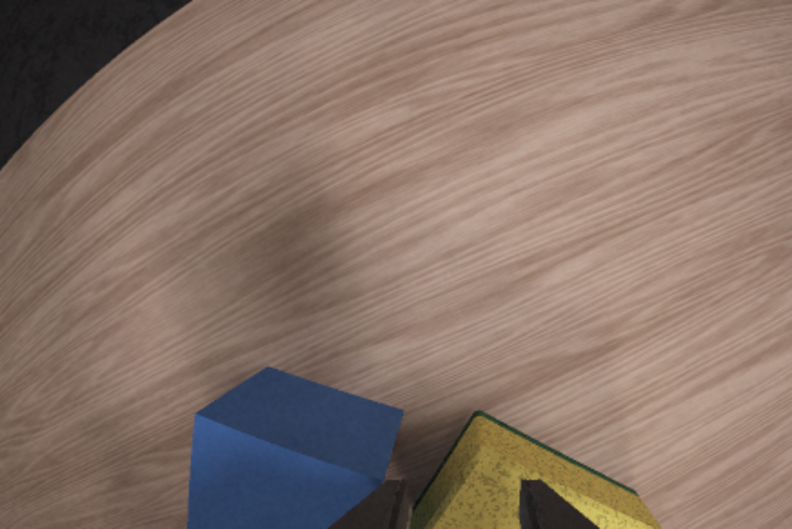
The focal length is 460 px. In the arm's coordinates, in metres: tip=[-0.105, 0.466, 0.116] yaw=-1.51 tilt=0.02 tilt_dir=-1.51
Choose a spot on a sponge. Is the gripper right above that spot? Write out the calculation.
Sponge: at (485, 508)
Where the gripper would land: (461, 423)
Gap right in the picture ≈ 0.008 m
Gap up in the picture ≈ -0.017 m
Picture right, in the arm's axes = (cos(yaw), sin(yaw)) = (cos(-1.51), sin(-1.51)) = (0.061, -0.998)
Picture up, in the arm's axes = (-sin(yaw), cos(yaw)) = (0.998, 0.061)
Move = gap right × picture right + gap up × picture up = 0.008 × (0.061, -0.998) + (-0.017) × (0.998, 0.061) = (-0.016, -0.009) m
Target = tip + move = (-0.105, 0.466) + (-0.016, -0.009) = (-0.121, 0.457) m
Distance to move = √((-0.016)² + (-0.009)²) = 0.018 m
Lined up (within 0.02 m)? 0.018 < 0.02, so yes
